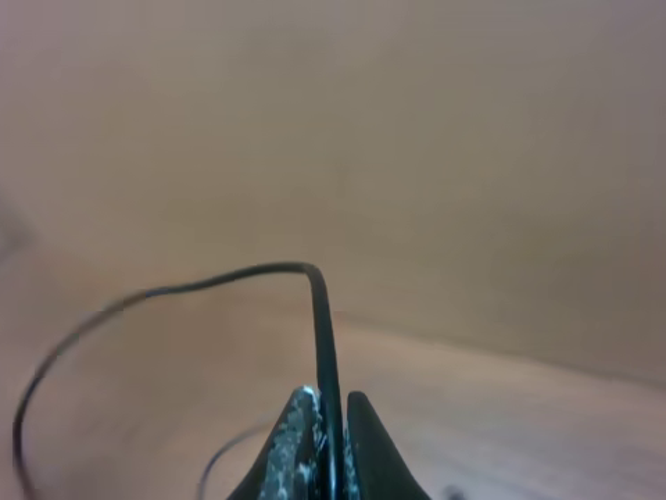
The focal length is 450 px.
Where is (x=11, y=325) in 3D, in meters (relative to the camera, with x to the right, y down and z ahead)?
(-0.601, 0.141, 0.847)

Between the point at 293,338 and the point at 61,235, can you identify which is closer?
the point at 293,338

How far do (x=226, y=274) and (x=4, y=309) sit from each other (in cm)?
46.6

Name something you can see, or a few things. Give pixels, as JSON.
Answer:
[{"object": "black cable", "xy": [319, 313]}]

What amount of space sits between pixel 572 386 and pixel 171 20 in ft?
2.11

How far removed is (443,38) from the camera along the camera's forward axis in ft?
1.22

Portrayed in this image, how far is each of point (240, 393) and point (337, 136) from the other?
39.3cm

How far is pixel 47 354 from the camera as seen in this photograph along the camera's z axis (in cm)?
77.8

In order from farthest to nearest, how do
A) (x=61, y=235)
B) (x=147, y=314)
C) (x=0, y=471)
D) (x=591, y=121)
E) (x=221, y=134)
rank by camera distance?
(x=61, y=235)
(x=147, y=314)
(x=0, y=471)
(x=221, y=134)
(x=591, y=121)

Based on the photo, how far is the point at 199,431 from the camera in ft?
2.04

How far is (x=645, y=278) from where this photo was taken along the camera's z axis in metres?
0.45

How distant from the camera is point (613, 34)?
31.8 centimetres

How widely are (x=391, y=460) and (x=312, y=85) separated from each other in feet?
1.45

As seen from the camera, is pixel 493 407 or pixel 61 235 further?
pixel 61 235

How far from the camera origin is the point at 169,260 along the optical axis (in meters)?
0.86

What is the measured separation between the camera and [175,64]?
519 mm

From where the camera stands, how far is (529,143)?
404 mm

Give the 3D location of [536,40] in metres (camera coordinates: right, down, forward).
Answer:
(0.158, -0.162, 0.344)
